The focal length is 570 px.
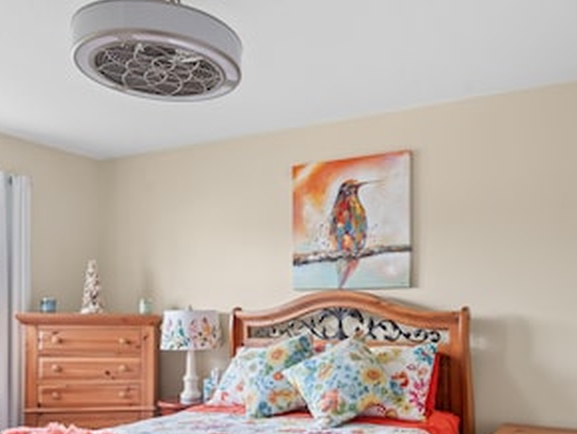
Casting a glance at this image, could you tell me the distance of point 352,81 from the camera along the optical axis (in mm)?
3160

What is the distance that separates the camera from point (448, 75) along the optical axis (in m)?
3.05

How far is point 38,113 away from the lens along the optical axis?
3763 mm

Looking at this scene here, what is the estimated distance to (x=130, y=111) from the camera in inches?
147

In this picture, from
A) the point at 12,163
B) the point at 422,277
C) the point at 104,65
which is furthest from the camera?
the point at 12,163

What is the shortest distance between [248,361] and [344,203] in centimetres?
114

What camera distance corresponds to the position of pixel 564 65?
9.44 feet

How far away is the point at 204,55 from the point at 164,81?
36cm

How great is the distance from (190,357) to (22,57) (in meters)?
1.97

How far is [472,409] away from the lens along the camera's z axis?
9.62 ft

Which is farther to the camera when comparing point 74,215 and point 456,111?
point 74,215

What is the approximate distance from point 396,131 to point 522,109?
73 cm

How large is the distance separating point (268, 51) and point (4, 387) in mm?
2790

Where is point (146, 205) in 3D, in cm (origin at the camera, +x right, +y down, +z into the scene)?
(-108, -6, 460)

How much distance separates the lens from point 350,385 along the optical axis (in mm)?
2751

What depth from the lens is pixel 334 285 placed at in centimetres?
357

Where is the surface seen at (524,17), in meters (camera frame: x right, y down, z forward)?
(0.99, -0.82, 2.45)

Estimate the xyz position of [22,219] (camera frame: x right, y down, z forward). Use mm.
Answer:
(-1802, 45, 4140)

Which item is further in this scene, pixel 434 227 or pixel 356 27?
pixel 434 227

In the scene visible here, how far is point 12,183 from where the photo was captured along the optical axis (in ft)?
13.6

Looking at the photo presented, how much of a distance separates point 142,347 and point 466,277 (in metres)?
2.16

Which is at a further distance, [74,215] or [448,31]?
[74,215]

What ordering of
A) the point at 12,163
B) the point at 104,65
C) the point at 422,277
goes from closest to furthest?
1. the point at 104,65
2. the point at 422,277
3. the point at 12,163
